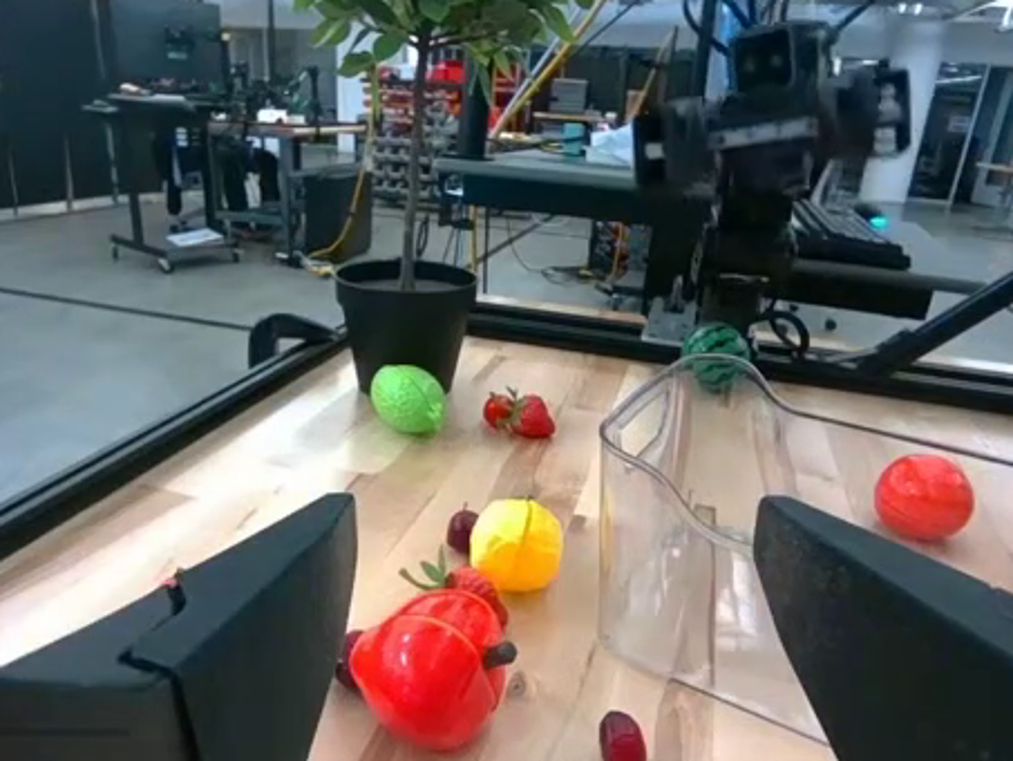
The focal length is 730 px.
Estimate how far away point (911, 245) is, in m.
1.043
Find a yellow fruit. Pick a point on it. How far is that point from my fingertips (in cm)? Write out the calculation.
Where the fingertips would meet: pixel (561, 525), depth: about 11.0 cm
Yellow fruit: pixel (515, 558), depth: about 37.3 cm
Forward = object depth - fingertip depth = 37.3 - 11.0 = 26.3 cm
Right of the fingertips: about 0.1 cm
Down from the fingertips: about 6.3 cm
Total distance = sqrt(forward^2 + right^2 + down^2) = sqrt(26.3^2 + 0.1^2 + 6.3^2) = 27.0 cm
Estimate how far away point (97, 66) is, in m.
4.664
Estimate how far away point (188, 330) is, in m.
3.067
